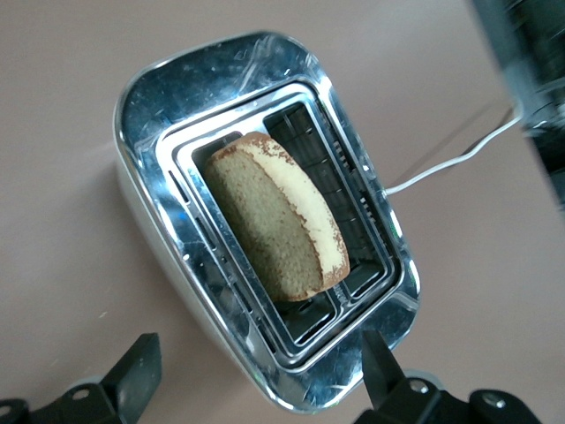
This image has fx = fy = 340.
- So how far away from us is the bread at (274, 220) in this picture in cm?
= 19.0
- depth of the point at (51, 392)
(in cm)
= 30.5
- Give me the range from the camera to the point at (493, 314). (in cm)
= 56.9
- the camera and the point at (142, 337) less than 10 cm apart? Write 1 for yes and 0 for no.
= 0
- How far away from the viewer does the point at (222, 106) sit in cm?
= 20.6
